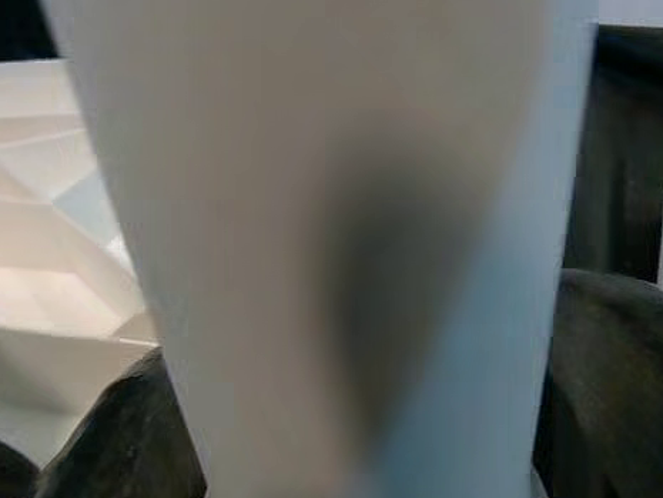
What is the depth value of pixel (126, 418)? Answer in a sentence. Pixel (126, 418) is at a depth of 0.063 meters.
From this vantage point, how far off is pixel (471, 413)? Answer in a sentence. The camera sees pixel (471, 413) at a depth of 0.058 meters.
What's the distance to pixel (180, 477) from the camera position? Answer in a sentence. From the lens, pixel (180, 477) is about 0.065 meters away.
Find the distance between pixel (659, 327) and pixel (103, 455). Answer in a sentence. The real-world distance between pixel (659, 327) and pixel (103, 455) is approximately 0.063 meters.
Please compute the straight-line distance between pixel (180, 477) and pixel (126, 418). Answer in a sentence. distance from pixel (180, 477) to pixel (126, 418) is roughly 0.009 meters
Range to pixel (630, 371)? Answer in a sentence. The camera is separated from pixel (630, 371) by 0.065 meters.
How far away from the viewer does pixel (659, 327) sit? Answer in a sentence. The scene depth at pixel (659, 327) is 0.066 meters.
